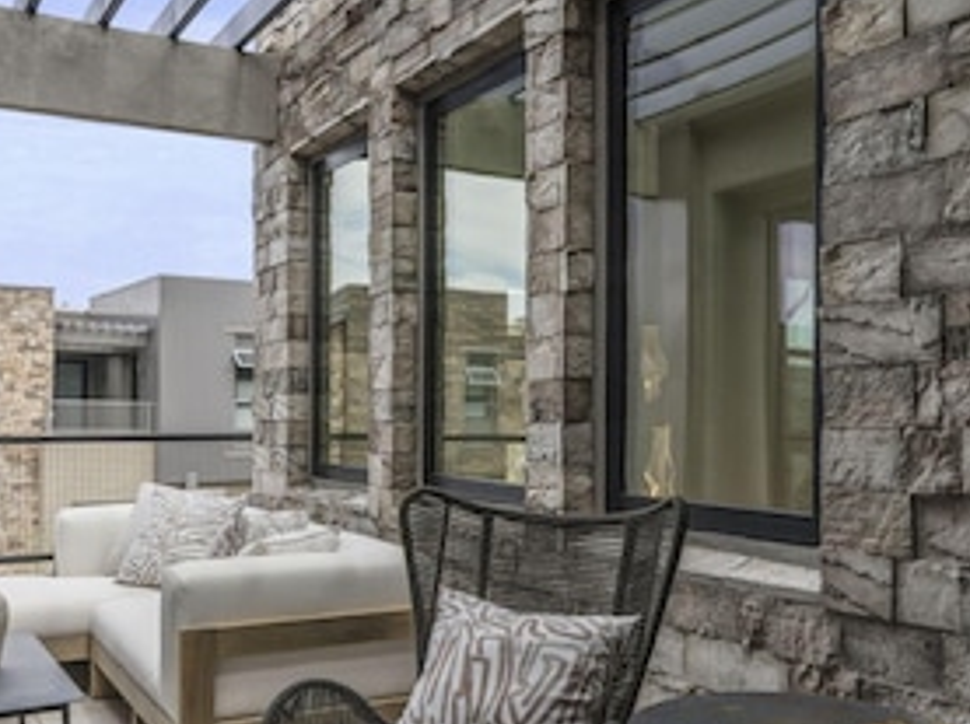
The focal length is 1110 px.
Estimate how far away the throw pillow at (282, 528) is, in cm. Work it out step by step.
Endpoints: (239, 529), (340, 537)
Physical size ~ 35.7 cm
Size in the image = sqrt((340 - 239)**2 + (537 - 529)**2) = 101 px
Depth = focal length * physical size / size in the image = 1110 * 35.7 / 101 = 392.3 cm
